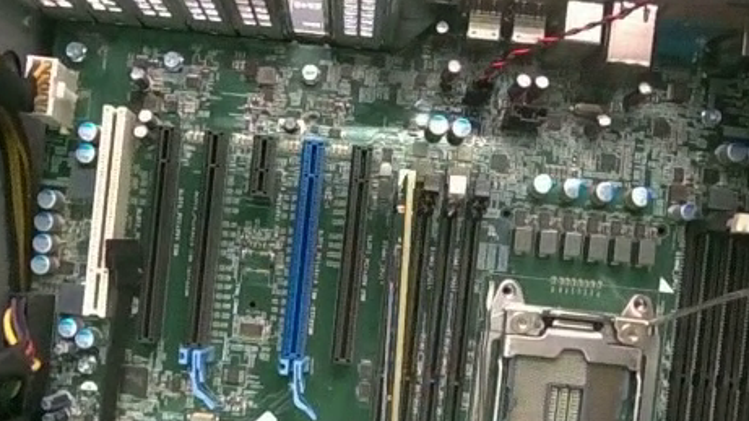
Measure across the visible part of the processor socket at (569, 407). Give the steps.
True span ≈ 7.7 cm
Endpoints: (473, 398), (650, 415)
Span in the image = sqrt((650 - 473)^2 + (415 - 398)^2) = 178 px
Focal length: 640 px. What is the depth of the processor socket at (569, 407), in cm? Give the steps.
Distance from the camera = focal length * true span / span in the image = 640 * 7.7 / 178 = 27.7 cm
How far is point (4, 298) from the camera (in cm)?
26.7
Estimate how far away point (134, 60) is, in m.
0.27
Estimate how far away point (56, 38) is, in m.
0.27
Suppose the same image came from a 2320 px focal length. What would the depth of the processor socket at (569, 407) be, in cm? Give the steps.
Distance from the camera = focal length * true span / span in the image = 2320 * 7.7 / 178 = 100.4 cm
